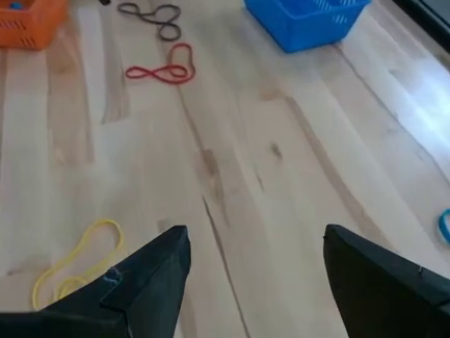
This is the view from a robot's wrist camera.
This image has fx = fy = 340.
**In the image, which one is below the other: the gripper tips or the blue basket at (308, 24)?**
The gripper tips.

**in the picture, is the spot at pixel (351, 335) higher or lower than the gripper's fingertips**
Lower.

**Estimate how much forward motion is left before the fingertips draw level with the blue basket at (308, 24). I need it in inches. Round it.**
13 in.

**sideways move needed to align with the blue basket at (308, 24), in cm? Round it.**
Right 8 cm.

